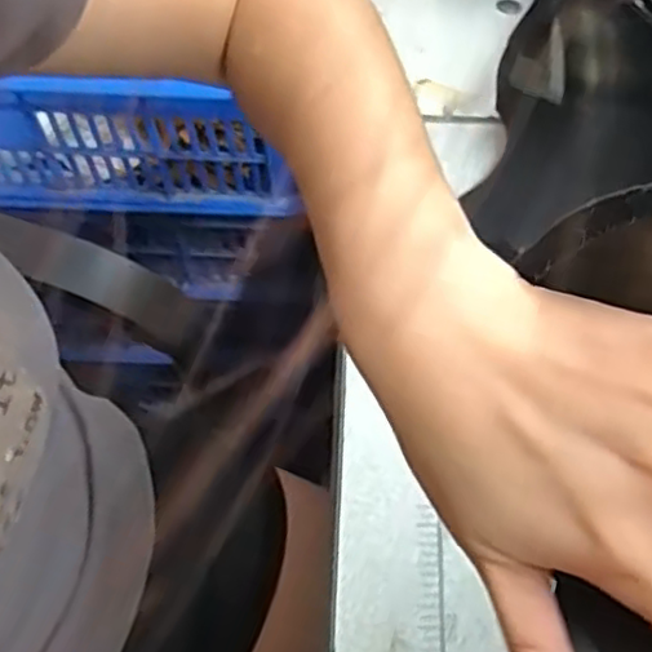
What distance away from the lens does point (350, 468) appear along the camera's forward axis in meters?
0.46

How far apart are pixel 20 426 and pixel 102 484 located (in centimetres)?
14.3

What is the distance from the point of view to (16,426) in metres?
0.32

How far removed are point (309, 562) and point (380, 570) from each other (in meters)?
0.19

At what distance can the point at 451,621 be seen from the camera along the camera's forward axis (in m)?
0.41

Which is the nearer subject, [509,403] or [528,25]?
[509,403]

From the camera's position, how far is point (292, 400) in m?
0.61

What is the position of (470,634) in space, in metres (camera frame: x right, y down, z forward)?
(0.073, 0.151, 0.404)

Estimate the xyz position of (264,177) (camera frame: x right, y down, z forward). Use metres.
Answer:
(-0.055, -0.135, 0.710)

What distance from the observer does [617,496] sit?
201 mm

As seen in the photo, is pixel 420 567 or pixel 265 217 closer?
pixel 420 567

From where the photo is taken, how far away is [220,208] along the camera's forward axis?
0.73m

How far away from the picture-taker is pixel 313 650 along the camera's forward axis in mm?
581

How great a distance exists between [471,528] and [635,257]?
0.285 ft

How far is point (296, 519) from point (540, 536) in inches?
16.42

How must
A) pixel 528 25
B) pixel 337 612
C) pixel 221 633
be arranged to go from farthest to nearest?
pixel 221 633
pixel 528 25
pixel 337 612

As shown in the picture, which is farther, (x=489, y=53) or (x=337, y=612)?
(x=489, y=53)

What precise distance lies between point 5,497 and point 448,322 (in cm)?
20.0

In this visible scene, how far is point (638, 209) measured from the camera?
7.63 inches

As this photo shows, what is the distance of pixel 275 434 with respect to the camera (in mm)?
619

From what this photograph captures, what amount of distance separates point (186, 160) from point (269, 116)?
0.39 metres

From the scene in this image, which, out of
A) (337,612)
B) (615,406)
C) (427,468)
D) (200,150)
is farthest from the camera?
(200,150)

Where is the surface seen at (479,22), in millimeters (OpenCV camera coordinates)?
(146, -288, 713)
